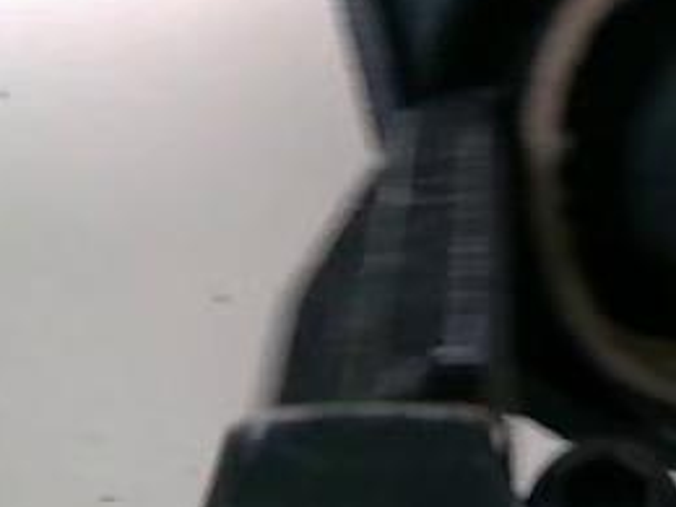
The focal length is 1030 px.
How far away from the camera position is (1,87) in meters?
0.137

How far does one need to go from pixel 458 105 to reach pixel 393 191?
0.062 ft

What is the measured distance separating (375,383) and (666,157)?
0.177 feet

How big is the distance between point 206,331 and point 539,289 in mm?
46

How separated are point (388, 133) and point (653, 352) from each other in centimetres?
3.6

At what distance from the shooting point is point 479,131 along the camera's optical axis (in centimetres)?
9.9

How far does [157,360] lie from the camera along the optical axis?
135 millimetres

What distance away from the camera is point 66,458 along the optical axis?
139 millimetres

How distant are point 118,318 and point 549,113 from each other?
61 millimetres

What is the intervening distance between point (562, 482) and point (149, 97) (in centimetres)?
8.3

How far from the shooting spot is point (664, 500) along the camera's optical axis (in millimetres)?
64

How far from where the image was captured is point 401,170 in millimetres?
95

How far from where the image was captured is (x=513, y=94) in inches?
4.26

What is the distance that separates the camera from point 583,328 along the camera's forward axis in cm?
10.6

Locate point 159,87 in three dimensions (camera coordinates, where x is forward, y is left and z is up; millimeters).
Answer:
(132, 22, 21)

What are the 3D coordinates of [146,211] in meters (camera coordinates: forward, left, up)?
(0.134, 0.023, 0.006)

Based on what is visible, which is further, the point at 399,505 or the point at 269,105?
the point at 269,105

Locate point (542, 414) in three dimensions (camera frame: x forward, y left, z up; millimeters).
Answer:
(105, -21, -16)

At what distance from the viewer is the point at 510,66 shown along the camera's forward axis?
0.108m

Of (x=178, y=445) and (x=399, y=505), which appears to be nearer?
(x=399, y=505)

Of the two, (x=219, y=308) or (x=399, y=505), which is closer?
(x=399, y=505)
